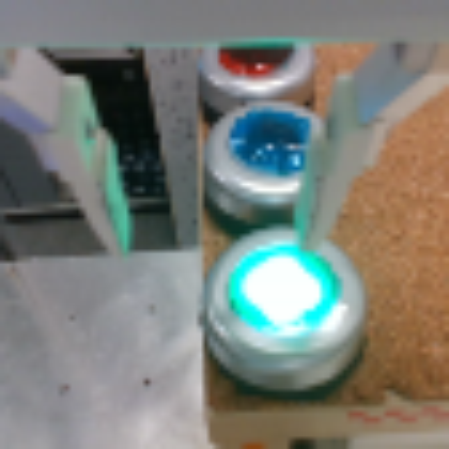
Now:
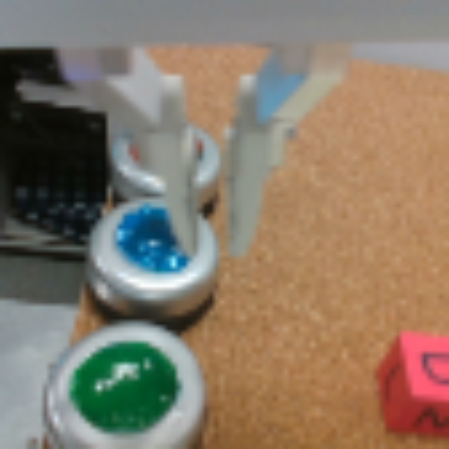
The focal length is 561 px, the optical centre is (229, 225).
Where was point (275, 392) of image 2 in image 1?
[426, 278]
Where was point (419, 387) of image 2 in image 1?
out of view
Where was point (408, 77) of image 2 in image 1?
out of view
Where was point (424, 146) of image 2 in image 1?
out of view
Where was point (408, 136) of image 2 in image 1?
out of view
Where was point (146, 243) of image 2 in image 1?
[263, 146]
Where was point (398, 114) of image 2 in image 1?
out of view
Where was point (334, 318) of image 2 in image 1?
out of view
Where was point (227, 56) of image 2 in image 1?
out of view
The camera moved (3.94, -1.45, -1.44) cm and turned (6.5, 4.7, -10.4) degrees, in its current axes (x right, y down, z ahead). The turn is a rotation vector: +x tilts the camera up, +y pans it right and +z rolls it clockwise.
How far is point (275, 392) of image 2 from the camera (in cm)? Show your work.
Same point in image 1: (426, 278)
Lens distortion: small
With the camera's turn undone = (426, 278) rotated by (-6.5, -4.7, 10.4) degrees = (361, 372)
Disparity in x = 361 - 275 = 86 px
Pixels from centre = 361 - 229 = 132 px
Depth = (focal length × move right - pixels from centre × move ahead) / disparity = (561 × 3.94 - 132 × (-1.44)) / 86 = (2210.34 - (-190.08)) / 86 = 2400.42 / 86 = 27.9 cm
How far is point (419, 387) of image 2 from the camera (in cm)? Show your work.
Same point in image 1: out of view, so can't triangulate
Depth ≈ 25.8 cm
